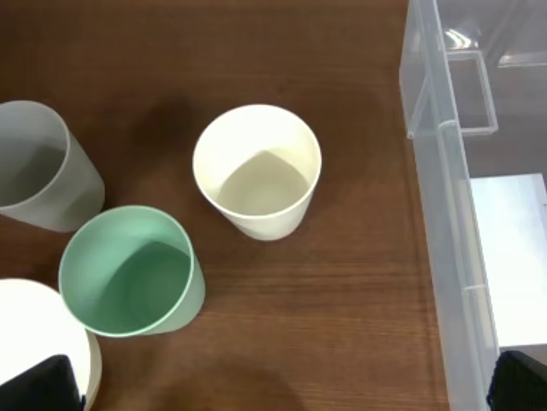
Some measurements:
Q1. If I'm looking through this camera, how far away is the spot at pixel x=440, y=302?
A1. roughly 0.307 m

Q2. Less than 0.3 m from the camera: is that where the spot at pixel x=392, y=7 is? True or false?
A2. false

